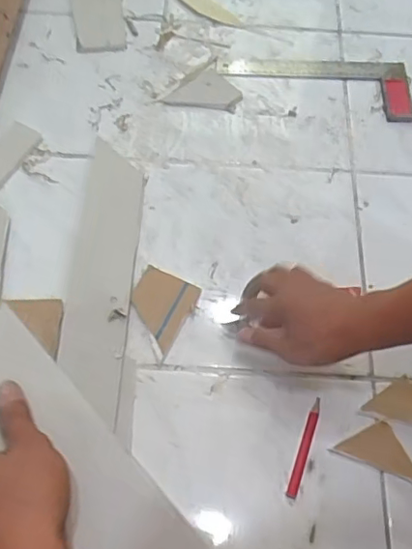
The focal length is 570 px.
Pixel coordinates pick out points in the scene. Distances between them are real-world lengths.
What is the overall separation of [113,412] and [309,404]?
0.212 m

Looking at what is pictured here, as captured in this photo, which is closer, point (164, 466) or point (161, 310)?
point (164, 466)

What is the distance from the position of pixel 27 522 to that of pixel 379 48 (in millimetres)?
839

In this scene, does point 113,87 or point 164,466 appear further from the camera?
point 113,87

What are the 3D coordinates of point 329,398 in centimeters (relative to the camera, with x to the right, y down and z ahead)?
(13.7, 13.7, 63.5)

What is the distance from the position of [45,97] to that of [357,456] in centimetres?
63.5

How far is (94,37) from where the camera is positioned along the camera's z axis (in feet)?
2.888

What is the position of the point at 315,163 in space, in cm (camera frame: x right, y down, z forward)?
(15.5, -15.6, 78.7)

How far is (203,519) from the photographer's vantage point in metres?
0.584

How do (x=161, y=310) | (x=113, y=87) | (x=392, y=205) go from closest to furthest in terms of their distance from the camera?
(x=161, y=310) → (x=392, y=205) → (x=113, y=87)

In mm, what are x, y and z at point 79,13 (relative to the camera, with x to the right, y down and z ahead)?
(-204, -425, 906)

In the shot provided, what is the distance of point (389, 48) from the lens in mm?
886

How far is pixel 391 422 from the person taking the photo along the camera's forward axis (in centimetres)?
62.1

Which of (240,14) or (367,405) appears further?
(240,14)

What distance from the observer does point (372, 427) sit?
620 mm

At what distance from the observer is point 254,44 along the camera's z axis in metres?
0.889

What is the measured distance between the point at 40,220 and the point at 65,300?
4.77 inches

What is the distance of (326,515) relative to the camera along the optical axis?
58.6 centimetres

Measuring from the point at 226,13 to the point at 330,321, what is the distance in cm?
62.4

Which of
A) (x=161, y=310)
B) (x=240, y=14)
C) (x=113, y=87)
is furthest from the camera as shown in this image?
(x=240, y=14)

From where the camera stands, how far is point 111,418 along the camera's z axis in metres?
0.613

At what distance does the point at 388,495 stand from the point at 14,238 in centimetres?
51.7

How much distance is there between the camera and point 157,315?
67.2cm
